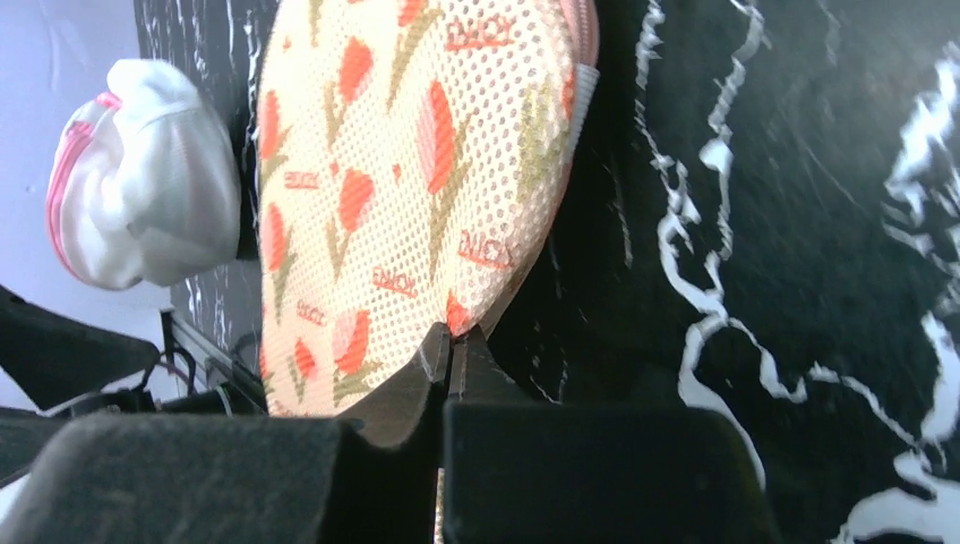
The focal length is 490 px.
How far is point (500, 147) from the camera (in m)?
0.125
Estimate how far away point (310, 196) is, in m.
0.198
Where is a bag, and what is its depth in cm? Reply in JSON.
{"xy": [145, 180], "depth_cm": 32.5}
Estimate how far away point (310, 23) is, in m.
0.187
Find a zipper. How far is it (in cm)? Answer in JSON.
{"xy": [78, 136], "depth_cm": 32.7}
